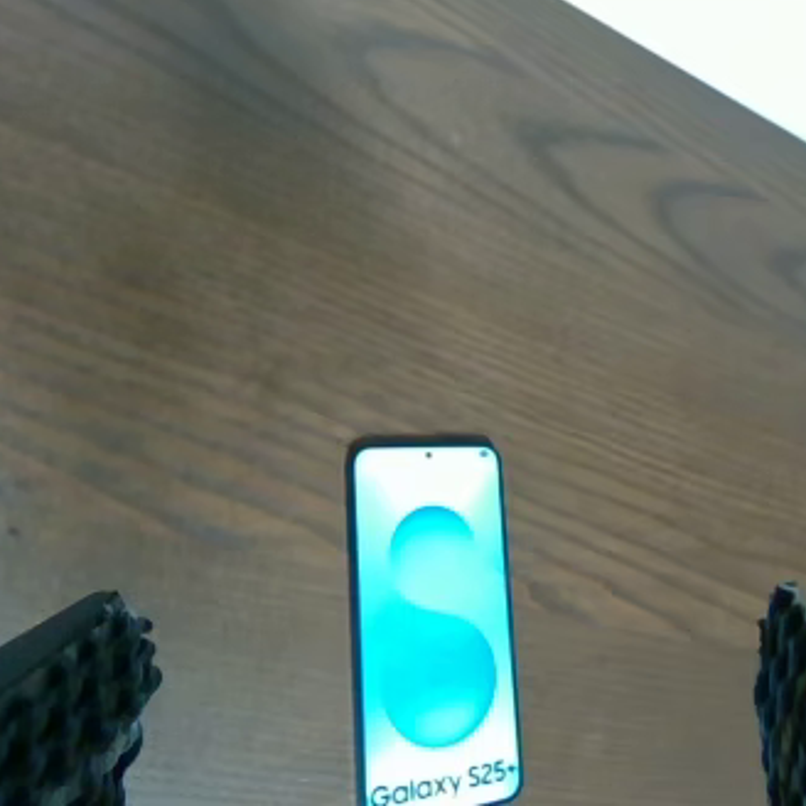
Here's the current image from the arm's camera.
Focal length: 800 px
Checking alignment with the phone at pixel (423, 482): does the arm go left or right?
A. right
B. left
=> B
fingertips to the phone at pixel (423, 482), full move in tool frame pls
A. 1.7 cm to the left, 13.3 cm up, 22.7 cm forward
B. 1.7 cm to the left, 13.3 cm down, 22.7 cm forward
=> B
